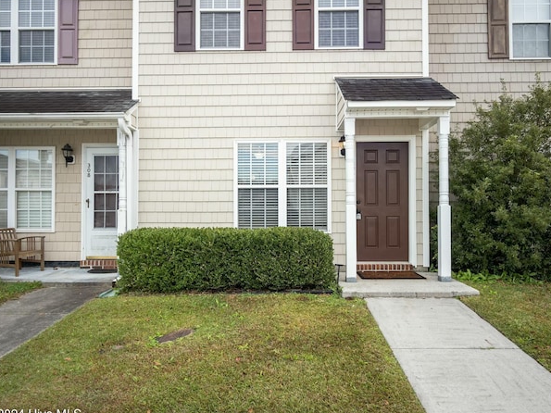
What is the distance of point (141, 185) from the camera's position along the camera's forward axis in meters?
6.63

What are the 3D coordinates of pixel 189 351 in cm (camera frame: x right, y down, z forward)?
(-77, 129, 335)

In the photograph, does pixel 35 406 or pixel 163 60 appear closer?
pixel 35 406

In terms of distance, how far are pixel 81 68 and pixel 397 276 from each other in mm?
6852

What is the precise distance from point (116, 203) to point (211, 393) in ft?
17.6

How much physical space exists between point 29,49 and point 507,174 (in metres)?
8.69

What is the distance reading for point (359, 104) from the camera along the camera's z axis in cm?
549

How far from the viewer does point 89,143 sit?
7.16m

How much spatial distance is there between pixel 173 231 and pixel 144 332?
191 cm

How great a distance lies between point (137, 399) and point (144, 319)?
1.73 meters

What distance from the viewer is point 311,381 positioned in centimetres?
283

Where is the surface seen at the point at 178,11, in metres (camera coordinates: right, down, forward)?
(-1.69, -3.39, 6.64)

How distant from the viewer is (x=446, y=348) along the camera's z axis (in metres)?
3.50

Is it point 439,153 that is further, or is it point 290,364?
point 439,153

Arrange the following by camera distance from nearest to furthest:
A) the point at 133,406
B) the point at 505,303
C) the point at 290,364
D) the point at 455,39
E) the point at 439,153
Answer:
the point at 133,406, the point at 290,364, the point at 505,303, the point at 439,153, the point at 455,39

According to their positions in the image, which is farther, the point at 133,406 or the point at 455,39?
the point at 455,39

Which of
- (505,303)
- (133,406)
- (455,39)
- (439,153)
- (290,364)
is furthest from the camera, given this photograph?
(455,39)

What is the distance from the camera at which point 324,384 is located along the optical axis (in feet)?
9.10

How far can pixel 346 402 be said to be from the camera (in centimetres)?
255

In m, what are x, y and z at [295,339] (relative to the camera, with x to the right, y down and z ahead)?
(0.20, 1.28, 3.60)

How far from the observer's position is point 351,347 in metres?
3.43

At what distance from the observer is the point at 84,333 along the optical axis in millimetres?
3876

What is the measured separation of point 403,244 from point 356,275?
54.7 inches
